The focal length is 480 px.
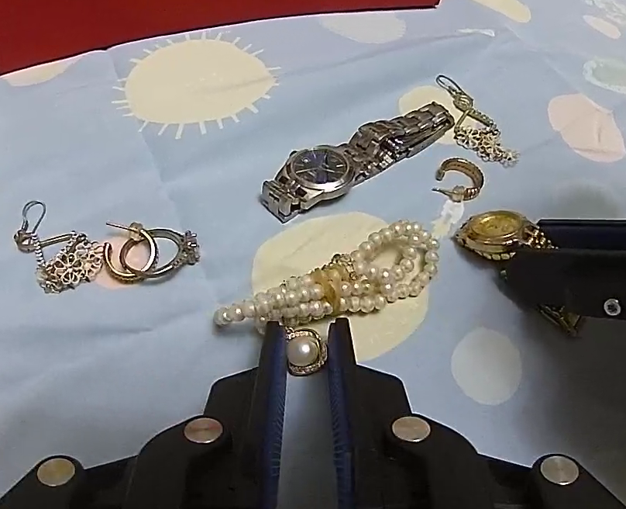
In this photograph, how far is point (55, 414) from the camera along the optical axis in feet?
0.370

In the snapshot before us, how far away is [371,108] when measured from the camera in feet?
0.612

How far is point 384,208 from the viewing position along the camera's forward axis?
0.527 ft

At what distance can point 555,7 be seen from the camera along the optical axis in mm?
269

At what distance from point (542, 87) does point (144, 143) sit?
0.618 feet

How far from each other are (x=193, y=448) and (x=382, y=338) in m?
0.073

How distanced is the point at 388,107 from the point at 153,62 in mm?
104

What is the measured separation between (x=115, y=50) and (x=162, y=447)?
7.25 inches

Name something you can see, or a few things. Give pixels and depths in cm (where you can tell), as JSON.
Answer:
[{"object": "red tray", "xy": [224, 1], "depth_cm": 19.6}, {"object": "pearl necklace", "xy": [348, 276]}]

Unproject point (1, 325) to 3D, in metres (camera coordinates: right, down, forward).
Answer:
(-0.094, 0.023, 0.123)

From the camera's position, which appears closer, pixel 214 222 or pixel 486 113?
pixel 214 222

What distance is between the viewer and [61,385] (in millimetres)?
117

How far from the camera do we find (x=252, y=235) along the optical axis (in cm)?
15.0

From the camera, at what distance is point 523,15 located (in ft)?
0.825

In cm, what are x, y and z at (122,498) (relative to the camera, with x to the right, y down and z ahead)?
(-3.1, 4.1, 6.8)

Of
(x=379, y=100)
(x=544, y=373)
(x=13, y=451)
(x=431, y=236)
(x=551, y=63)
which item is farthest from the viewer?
(x=551, y=63)

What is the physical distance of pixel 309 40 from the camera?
0.683 ft

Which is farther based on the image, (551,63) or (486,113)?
(551,63)
